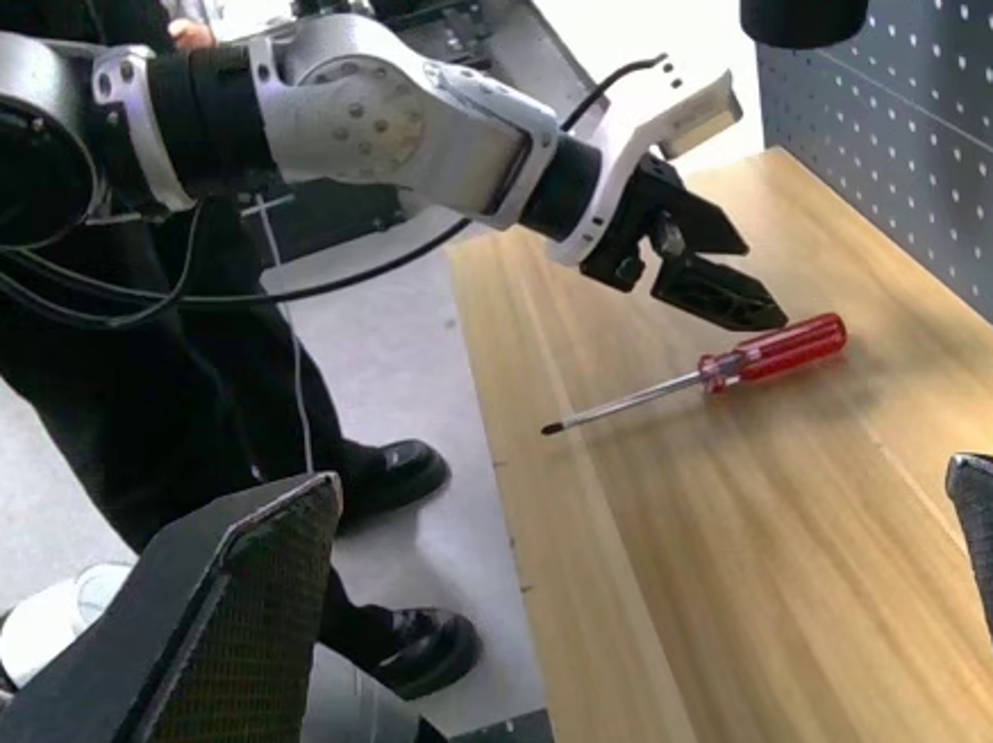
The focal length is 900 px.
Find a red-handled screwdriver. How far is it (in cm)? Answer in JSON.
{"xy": [812, 339], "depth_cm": 49.6}
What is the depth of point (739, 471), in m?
0.444
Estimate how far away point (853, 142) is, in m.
0.603
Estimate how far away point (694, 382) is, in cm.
49.7
